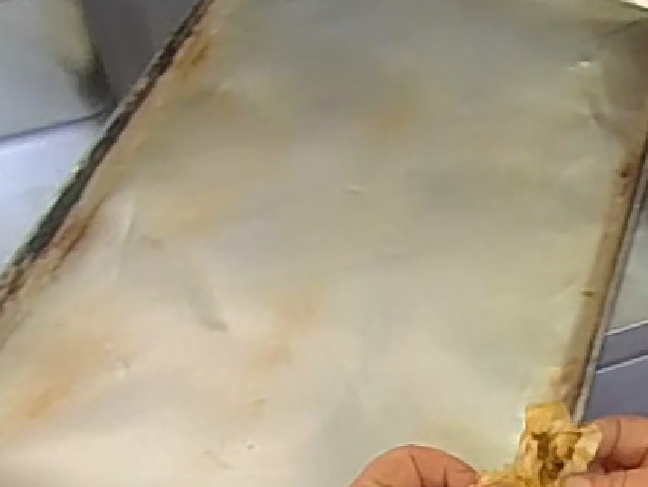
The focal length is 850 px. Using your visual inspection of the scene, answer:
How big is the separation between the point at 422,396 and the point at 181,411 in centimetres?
16.1

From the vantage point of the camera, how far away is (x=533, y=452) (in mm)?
369

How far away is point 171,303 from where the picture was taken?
61.9 centimetres

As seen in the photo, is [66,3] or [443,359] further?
[66,3]

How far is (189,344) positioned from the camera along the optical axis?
600 mm

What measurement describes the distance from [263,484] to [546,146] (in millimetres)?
346

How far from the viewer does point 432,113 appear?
70.9 cm

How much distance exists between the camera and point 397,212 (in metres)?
0.651

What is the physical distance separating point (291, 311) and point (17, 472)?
206 mm

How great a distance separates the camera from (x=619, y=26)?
29.06 inches

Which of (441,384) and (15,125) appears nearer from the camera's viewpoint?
(441,384)

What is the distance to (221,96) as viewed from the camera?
2.377 ft

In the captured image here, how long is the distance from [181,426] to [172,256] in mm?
134

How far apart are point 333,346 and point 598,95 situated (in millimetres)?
307

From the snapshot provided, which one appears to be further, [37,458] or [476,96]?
[476,96]

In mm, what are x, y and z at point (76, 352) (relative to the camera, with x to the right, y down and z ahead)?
(-170, 77, 612)

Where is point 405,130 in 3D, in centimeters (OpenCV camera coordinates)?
(6.8, -9.2, 70.1)

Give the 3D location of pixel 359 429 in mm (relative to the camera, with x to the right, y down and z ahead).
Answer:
(25, 124, 555)

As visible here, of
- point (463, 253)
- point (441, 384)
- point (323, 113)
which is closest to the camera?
point (441, 384)

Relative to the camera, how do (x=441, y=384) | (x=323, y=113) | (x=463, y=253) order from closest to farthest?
1. (x=441, y=384)
2. (x=463, y=253)
3. (x=323, y=113)

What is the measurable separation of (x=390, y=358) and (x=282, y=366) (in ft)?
0.244

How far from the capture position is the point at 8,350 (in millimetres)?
617

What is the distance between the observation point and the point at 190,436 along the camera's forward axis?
22.28 inches
